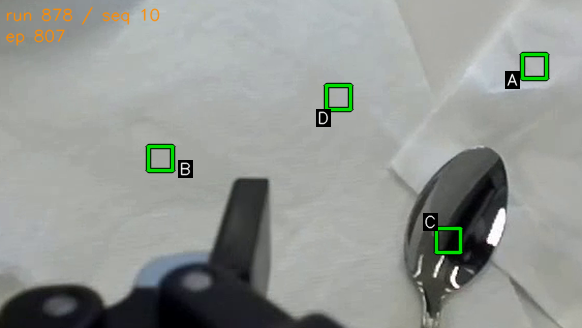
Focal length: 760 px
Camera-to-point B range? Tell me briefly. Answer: Around 25.7 centimeters.
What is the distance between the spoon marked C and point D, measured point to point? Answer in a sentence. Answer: That's roughly 6.5 centimeters.
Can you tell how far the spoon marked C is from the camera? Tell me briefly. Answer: Estimated at 26.9 centimeters.
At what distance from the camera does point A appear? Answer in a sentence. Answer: The camera is 28.9 centimeters from point A.
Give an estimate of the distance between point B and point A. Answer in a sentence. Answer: It comes to 14.7 centimeters.
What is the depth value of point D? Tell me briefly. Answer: 27.3 centimeters or so.
